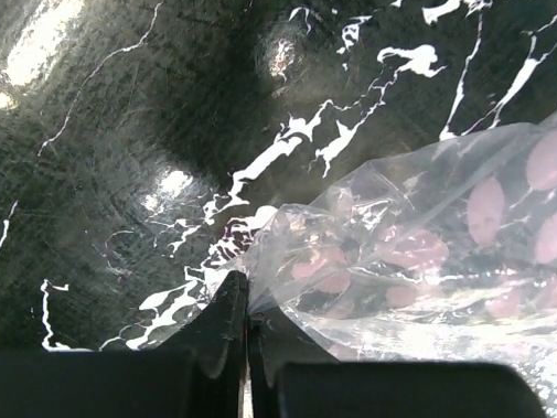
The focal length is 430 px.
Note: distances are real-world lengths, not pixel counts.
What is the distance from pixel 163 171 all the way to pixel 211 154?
0.74 inches

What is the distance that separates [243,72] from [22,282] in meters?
0.129

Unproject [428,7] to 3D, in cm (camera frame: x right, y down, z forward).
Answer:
(4.8, -6.5, 14.2)

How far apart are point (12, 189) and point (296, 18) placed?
0.118 m

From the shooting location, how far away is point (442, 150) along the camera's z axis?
17.0 cm

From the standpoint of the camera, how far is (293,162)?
16.4 cm

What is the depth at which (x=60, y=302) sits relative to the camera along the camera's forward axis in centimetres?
18.5

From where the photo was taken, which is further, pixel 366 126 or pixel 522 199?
pixel 522 199

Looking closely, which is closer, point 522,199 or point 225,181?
point 225,181

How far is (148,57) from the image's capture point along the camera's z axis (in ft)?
0.453

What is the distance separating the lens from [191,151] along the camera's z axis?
15.7cm

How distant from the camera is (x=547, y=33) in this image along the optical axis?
152 millimetres

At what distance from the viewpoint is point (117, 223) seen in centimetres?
16.8

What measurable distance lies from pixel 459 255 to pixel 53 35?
0.177 meters

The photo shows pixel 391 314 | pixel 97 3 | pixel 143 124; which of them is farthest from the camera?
pixel 391 314

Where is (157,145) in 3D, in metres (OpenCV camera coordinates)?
(-0.044, -0.023, 0.154)

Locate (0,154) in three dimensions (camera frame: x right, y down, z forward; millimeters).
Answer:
(-99, -19, 147)

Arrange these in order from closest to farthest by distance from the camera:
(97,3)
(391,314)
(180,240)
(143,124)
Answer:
(97,3)
(143,124)
(180,240)
(391,314)

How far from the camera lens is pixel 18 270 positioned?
0.173 meters

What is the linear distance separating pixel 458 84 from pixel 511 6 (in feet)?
0.090

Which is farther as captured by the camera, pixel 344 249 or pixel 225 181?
pixel 344 249

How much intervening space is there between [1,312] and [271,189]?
0.134 metres

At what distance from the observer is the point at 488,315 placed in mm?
210
